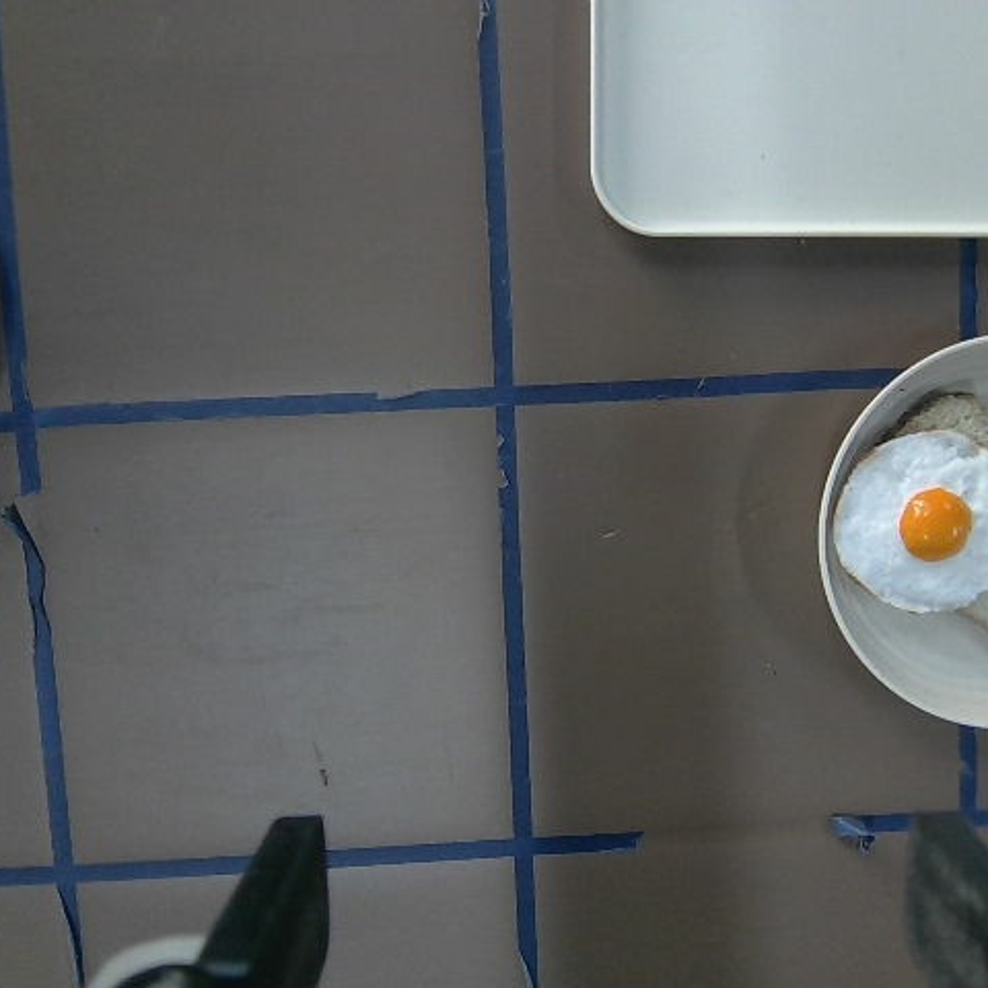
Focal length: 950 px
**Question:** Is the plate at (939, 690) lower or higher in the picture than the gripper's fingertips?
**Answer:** higher

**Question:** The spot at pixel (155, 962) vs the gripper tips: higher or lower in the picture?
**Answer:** lower

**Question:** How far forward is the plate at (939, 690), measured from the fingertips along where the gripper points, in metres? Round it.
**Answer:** 0.32 metres

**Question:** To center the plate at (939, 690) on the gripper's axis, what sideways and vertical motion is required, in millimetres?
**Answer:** right: 193 millimetres and down: 78 millimetres

